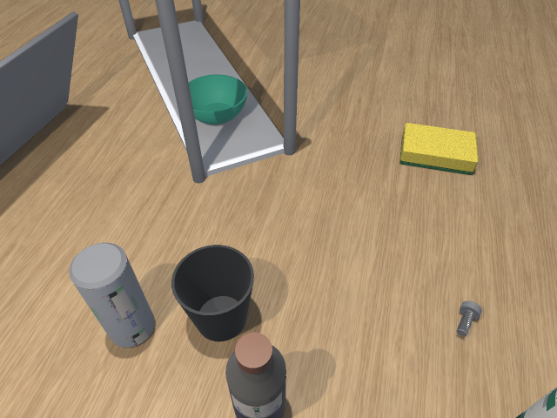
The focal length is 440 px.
- I want to know how far the sponge at (439, 149) is from the bowl at (217, 97). Answer in a sentence.
- The actual distance between the sponge at (439, 149) and the bowl at (217, 97) is close to 39.0 cm.
- Determine whether the sponge at (439, 149) or the spot at (211, 51) is closer to the camera. Answer in a sentence.
- Of the sponge at (439, 149) and the spot at (211, 51), nearest the camera position is the sponge at (439, 149).
- Depth reading at the bowl at (217, 97)? Answer in a sentence.
- The bowl at (217, 97) sits 78.4 cm from the camera.
- How far does the spot at (145, 291) lie from the point of view of this shot? Answer in a sentence.
- The depth at the spot at (145, 291) is 54.5 cm.
- Estimate the camera's range to the spot at (404, 156). Answer in a sentence.
- The spot at (404, 156) has a depth from the camera of 68.2 cm.
- Find the distance between the cup at (215, 290) and the camera. Answer in a sentence.
- The camera sees the cup at (215, 290) at a depth of 52.7 cm.
- What's the distance from my viewpoint to the can at (113, 293)? Answer in a sentence.
- The distance from the camera to the can at (113, 293) is 41.4 cm.
